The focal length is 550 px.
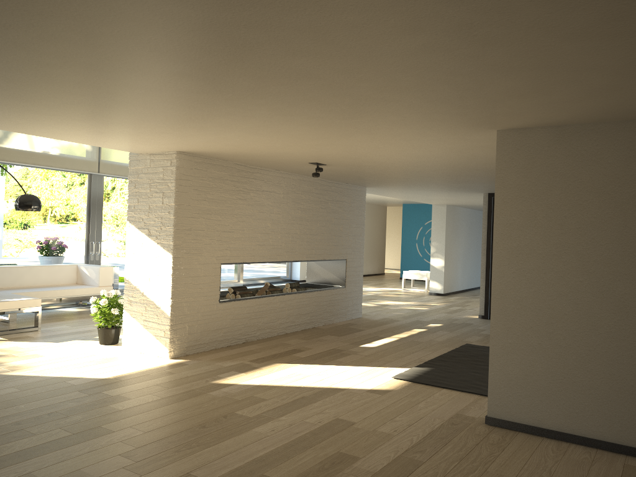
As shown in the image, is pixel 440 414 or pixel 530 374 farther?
pixel 440 414

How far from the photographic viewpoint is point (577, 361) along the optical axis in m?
3.35

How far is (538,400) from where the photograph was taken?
3.47m

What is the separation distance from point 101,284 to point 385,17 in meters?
6.93

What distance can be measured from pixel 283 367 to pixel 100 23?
11.9ft

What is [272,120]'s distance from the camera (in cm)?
362

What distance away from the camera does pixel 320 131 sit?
3.93 meters

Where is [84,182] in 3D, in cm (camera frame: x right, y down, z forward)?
(-377, -78, 889)

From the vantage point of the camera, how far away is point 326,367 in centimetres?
503

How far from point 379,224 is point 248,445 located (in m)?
14.4

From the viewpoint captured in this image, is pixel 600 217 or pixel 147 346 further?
pixel 147 346

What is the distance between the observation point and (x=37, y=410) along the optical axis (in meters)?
3.61

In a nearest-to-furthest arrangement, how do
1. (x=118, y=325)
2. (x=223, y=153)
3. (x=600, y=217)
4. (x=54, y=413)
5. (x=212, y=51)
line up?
(x=212, y=51), (x=600, y=217), (x=54, y=413), (x=223, y=153), (x=118, y=325)

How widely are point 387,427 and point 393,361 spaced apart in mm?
1879

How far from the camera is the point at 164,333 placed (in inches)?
204

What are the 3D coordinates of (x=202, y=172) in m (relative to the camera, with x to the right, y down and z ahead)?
(-1.14, -0.58, 5.45)

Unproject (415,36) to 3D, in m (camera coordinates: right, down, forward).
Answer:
(0.36, -0.71, 2.02)

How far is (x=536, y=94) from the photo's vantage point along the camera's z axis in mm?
2738

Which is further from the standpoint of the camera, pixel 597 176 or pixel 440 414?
pixel 440 414

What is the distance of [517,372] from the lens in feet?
11.6

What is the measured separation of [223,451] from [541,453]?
182 centimetres

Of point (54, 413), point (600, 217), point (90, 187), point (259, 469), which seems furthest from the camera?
point (90, 187)

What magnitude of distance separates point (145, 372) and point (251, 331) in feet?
5.42
